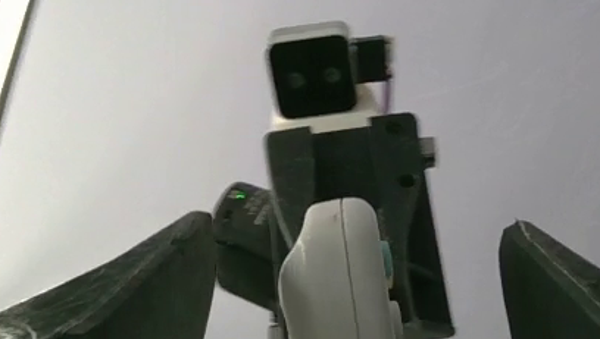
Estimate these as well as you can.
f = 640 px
Operator: If you measured from the camera, would the point at (518, 33) or the point at (293, 162) be closer?
Robot: The point at (293, 162).
Operator: Estimate how far from the lens the point at (521, 79) is. (in centimetres)
Robot: 76 centimeters.
Operator: Give me the range from the camera to the point at (483, 250). (in centimetres)
Robot: 78 centimeters.
Operator: Next: the point at (197, 333) or the point at (218, 55), which is closer to the camera?
Robot: The point at (197, 333).
Operator: Camera distance of the point at (344, 135), in centimetres?
Robot: 29 centimeters.
Operator: Distance from the point at (218, 55) to the point at (293, 162), in centimetres?
Robot: 59 centimeters.
